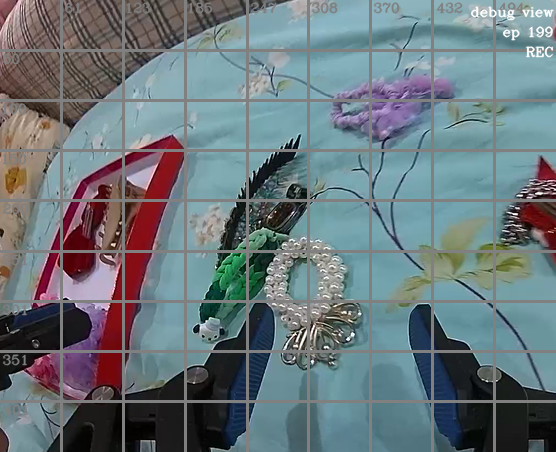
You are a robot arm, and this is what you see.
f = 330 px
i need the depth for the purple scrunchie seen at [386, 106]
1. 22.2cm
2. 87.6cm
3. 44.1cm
1.

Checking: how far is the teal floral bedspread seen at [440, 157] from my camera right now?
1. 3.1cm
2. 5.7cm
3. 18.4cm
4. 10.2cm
3.

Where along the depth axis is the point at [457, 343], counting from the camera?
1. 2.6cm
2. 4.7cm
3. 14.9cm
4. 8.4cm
4.

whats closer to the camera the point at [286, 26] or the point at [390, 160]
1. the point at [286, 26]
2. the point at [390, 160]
2.

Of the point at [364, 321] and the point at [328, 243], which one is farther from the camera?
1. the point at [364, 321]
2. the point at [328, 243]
2.

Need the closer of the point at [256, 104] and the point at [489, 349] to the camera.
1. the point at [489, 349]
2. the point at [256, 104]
1.

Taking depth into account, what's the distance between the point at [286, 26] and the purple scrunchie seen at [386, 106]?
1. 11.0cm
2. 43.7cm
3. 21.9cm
3.

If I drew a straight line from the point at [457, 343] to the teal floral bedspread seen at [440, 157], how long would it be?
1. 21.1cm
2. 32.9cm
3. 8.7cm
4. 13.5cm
4.

